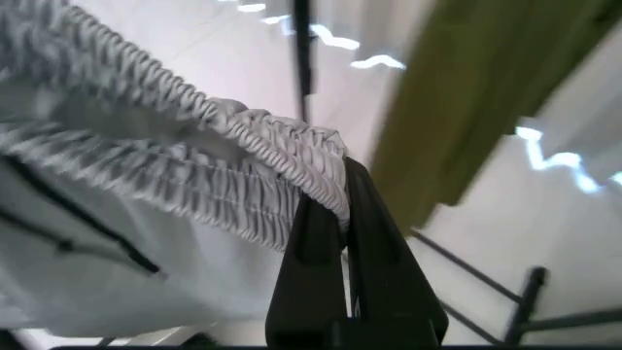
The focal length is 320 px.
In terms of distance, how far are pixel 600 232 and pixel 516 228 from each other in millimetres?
270

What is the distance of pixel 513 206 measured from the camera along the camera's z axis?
1.038 metres

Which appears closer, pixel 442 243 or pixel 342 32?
pixel 442 243

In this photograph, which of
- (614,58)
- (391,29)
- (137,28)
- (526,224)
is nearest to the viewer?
(614,58)

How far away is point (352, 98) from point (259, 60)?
47.0 centimetres

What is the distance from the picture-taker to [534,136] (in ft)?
3.680

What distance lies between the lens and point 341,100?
129.0 centimetres

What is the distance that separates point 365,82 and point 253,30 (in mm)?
627

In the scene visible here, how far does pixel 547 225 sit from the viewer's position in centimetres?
101.1

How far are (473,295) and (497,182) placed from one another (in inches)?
16.06

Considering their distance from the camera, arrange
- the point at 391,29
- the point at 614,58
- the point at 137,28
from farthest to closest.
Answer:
the point at 137,28 → the point at 391,29 → the point at 614,58

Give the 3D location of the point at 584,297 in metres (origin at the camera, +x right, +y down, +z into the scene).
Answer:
(0.803, 0.358, 0.897)

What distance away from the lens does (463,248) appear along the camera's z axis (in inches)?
38.31

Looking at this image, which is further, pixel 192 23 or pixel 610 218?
pixel 192 23

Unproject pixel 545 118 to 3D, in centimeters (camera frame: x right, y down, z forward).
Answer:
(80.9, -19.3, 105.6)

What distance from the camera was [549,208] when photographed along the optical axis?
103.7 centimetres

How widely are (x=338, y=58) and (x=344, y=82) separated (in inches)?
5.51

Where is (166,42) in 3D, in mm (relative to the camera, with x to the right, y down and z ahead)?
(-688, -638, 1499)

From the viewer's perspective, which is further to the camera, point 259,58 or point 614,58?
point 259,58

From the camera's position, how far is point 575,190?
1.065 m

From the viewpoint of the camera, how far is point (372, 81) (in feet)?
4.363

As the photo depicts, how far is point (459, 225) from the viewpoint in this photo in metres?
1.011

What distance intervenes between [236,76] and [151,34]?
0.552 metres
